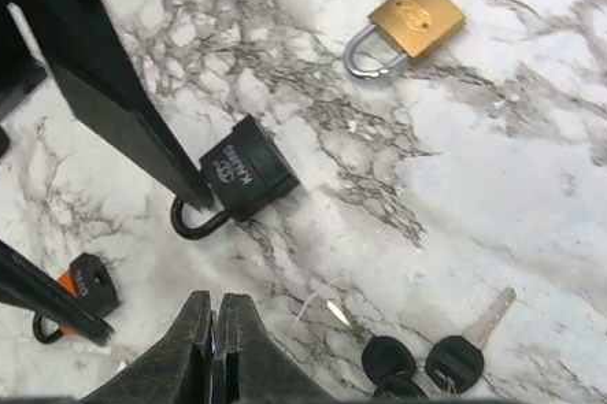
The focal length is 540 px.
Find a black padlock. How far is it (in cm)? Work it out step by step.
Location: (247, 171)
Edges: (202, 157), (248, 218)
Apparent size = sqrt((248 - 202)^2 + (218 - 157)^2) = 76 px
Actual size: about 5.2 cm
Distance = focal length * actual size / apparent size = 540 * 5.2 / 76 = 36.9 cm
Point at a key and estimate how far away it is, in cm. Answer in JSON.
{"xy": [454, 363], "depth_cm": 27.7}
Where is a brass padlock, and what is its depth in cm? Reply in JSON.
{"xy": [417, 19], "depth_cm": 33.3}
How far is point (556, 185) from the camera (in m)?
0.288
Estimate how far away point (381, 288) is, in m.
0.310
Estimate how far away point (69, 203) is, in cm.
43.0
